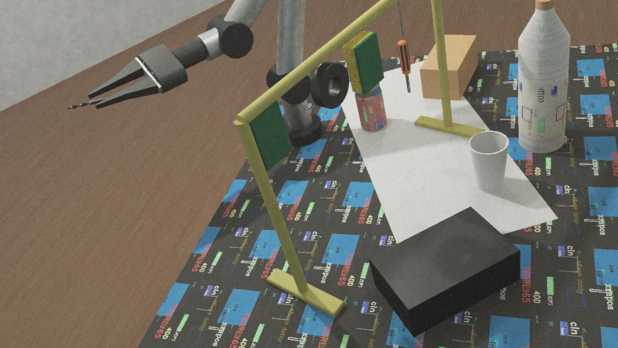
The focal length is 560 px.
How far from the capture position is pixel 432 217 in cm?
107.0

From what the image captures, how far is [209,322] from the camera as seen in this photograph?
1001 mm

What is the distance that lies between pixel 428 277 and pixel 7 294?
79.92 inches

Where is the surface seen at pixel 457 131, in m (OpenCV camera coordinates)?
(0.327, -0.093, 1.235)

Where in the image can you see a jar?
(372, 110)

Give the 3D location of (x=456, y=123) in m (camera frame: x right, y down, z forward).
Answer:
(0.330, -0.112, 1.256)

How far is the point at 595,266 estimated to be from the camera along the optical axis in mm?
903

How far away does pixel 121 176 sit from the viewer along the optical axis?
2769 mm

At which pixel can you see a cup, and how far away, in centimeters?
(489, 163), 102.8 centimeters

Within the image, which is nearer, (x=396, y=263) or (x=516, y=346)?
(x=516, y=346)

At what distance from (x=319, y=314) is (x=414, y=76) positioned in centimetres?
76.3

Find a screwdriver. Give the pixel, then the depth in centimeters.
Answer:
(405, 61), 104.1 centimeters

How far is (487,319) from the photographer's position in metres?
0.875

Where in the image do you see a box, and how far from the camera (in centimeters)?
(445, 270), 87.7 centimeters

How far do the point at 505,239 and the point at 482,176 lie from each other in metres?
0.194

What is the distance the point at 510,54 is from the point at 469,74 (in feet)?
0.498

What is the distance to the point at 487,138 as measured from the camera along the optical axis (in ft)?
3.513

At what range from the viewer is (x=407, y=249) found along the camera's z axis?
92.8 centimetres

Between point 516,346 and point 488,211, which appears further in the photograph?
point 488,211

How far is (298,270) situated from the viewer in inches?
37.40

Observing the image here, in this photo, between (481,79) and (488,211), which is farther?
(481,79)
